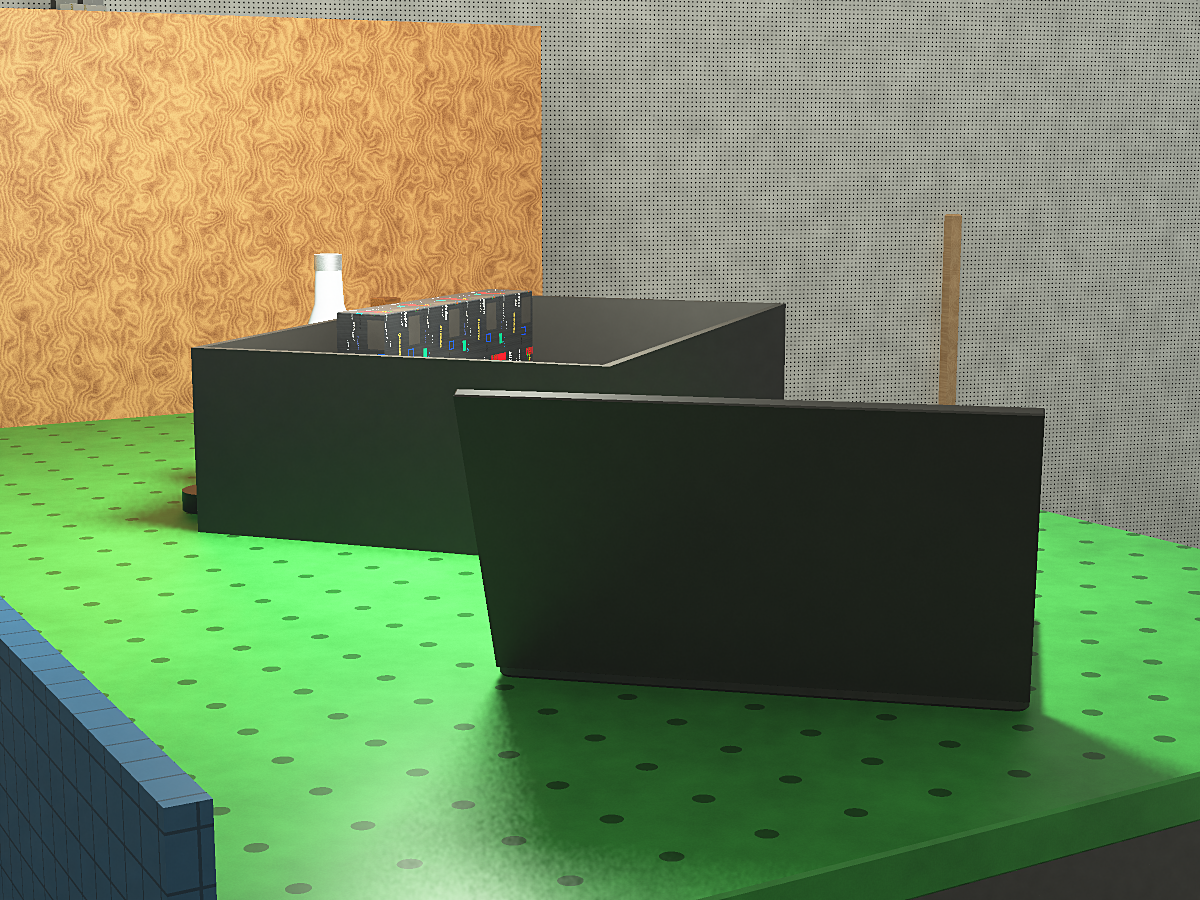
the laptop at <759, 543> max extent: 13.7 inches
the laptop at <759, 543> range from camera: 43.7 inches
